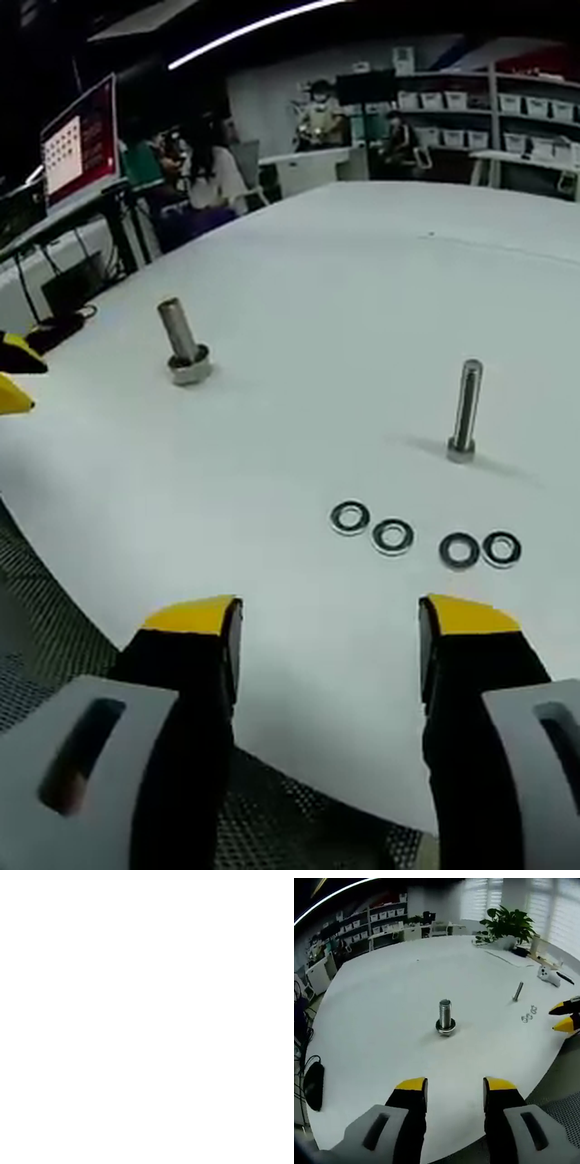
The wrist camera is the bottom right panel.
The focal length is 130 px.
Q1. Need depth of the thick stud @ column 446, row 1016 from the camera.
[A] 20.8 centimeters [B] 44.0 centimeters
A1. A

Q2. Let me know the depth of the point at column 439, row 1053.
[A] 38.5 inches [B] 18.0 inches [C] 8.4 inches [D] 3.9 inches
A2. C

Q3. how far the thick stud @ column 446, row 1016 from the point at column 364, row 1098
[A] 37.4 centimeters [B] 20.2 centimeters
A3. B

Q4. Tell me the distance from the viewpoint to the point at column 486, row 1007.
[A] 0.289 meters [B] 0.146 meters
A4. A

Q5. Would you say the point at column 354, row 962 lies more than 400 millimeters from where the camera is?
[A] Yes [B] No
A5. A

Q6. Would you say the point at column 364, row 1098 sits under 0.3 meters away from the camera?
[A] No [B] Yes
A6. B

